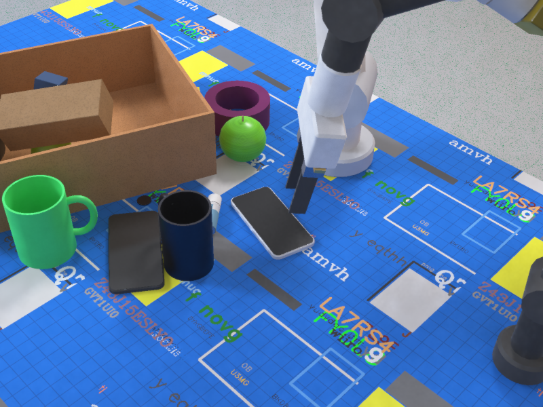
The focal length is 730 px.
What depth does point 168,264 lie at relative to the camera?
3.257ft

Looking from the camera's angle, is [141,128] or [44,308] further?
[141,128]

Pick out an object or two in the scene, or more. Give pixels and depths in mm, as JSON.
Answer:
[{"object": "mug", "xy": [46, 227], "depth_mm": 965}, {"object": "coin", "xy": [144, 200], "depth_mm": 1119}, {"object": "phone", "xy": [135, 252], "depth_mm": 1027}]

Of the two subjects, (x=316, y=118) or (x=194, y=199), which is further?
(x=194, y=199)

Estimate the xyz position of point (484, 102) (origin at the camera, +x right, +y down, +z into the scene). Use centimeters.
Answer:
(71.4, -34.0, 243.8)

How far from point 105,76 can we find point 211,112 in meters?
0.317

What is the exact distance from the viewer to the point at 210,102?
124.2 cm

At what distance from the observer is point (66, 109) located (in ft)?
3.532

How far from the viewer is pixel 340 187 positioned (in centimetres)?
115.6

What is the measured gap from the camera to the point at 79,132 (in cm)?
109.2

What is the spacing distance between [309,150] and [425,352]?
32.5cm

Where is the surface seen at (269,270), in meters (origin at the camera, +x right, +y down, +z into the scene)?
(-0.003, 0.094, 1.019)

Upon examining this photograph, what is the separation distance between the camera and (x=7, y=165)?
99.7 cm

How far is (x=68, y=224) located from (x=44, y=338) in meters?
0.163

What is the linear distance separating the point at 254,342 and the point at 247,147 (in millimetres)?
351

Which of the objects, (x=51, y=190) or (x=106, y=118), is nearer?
(x=51, y=190)

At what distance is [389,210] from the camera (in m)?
1.118

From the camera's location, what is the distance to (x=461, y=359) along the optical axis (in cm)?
91.2
